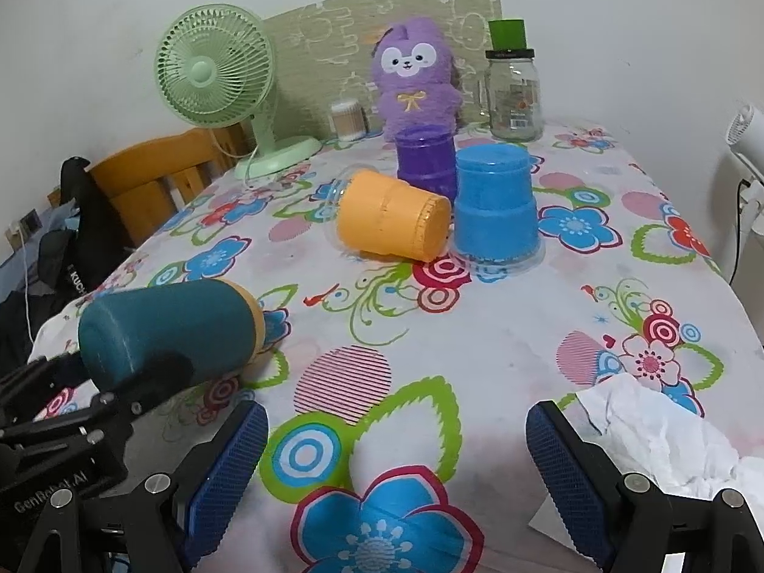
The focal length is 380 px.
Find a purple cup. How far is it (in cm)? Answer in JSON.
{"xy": [424, 148], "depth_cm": 30.6}
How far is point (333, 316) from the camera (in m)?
0.266
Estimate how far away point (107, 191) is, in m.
0.844
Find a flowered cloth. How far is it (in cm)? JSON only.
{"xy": [380, 546], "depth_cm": 13.9}
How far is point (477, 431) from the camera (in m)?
0.176
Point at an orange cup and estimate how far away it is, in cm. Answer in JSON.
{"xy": [387, 216], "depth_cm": 26.8}
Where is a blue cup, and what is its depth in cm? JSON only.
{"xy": [495, 213], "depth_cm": 24.2}
